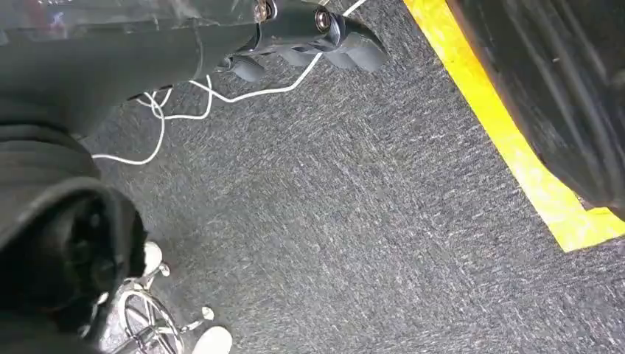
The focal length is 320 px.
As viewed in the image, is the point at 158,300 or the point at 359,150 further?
the point at 158,300

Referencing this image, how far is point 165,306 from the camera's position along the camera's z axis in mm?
1098

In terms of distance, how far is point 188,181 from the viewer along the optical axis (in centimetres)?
88.4

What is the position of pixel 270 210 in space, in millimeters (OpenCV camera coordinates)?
(-117, 82, 786)

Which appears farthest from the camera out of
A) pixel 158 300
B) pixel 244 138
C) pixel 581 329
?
pixel 158 300

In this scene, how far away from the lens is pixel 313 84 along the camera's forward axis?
65.5cm

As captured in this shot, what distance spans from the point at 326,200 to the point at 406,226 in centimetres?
18.1

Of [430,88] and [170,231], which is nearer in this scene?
[430,88]

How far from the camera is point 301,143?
703 mm

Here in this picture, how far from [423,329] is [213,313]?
64.4cm

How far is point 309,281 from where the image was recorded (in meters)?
0.79

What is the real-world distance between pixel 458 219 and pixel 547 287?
0.19 m

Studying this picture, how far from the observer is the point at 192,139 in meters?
0.83

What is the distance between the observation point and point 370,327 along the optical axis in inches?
29.53

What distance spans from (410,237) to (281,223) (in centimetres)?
31.0

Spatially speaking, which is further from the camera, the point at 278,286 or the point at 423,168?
the point at 278,286

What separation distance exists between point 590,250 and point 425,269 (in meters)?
0.28

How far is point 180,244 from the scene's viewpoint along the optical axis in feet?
3.19

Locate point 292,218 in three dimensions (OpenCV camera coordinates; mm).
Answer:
(-60, 100, 765)

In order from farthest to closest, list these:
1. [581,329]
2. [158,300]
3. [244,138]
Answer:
1. [158,300]
2. [244,138]
3. [581,329]

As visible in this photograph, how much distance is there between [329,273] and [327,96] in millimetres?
413

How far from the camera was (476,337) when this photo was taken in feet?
2.12

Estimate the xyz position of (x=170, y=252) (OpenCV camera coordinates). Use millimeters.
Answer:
(-471, 241, 1005)
